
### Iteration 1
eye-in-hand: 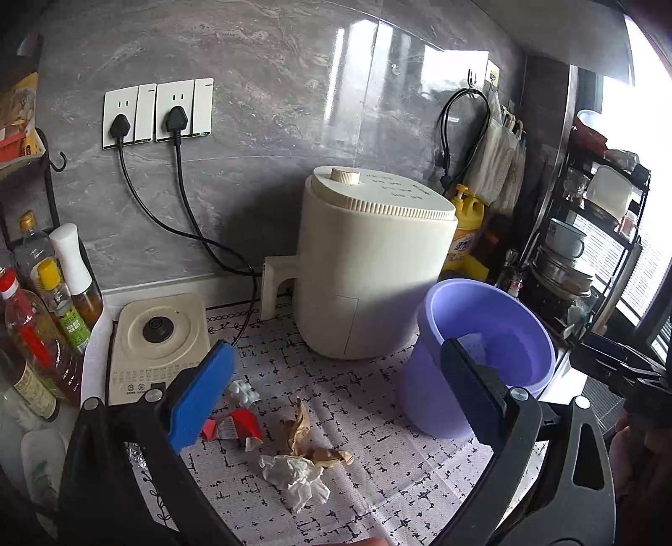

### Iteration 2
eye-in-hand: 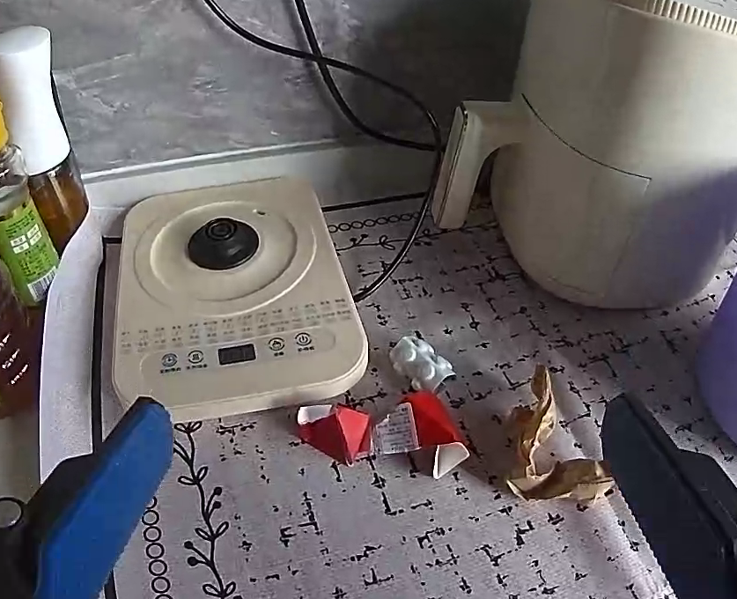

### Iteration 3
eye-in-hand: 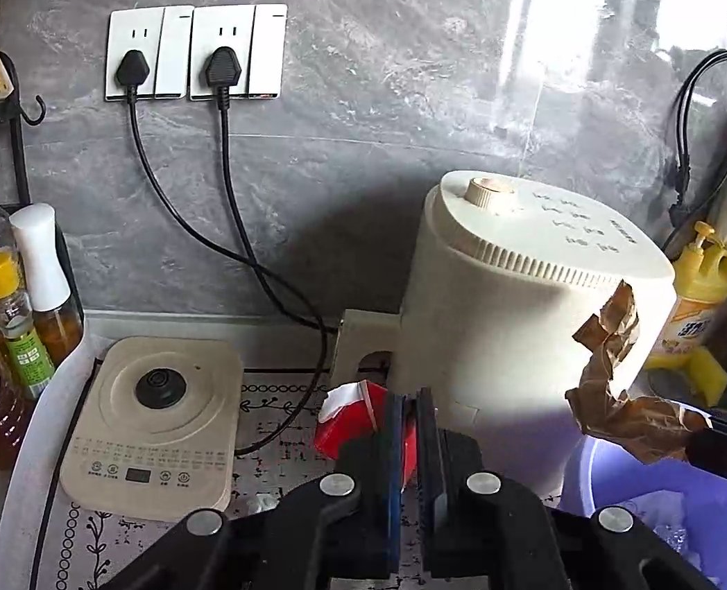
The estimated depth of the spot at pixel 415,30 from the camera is 341 mm.
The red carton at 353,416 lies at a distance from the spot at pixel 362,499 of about 53 mm.
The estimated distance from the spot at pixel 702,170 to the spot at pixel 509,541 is 630 mm.
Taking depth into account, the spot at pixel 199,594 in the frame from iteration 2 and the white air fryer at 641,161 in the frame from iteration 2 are 377 mm apart.
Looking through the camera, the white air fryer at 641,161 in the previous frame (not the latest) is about 317 mm away.
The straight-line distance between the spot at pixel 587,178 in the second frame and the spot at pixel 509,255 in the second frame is 130 mm.
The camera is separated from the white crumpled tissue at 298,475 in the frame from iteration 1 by 208 mm.
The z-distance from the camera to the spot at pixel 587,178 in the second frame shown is 345 mm.
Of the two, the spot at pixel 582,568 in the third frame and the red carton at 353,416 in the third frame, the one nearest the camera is the spot at pixel 582,568 in the third frame.
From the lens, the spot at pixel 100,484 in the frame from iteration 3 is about 301 mm away.
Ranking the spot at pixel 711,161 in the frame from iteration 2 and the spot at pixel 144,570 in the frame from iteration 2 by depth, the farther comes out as the spot at pixel 711,161 in the frame from iteration 2.
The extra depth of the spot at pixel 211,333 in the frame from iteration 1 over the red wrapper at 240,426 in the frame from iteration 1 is 144 mm.
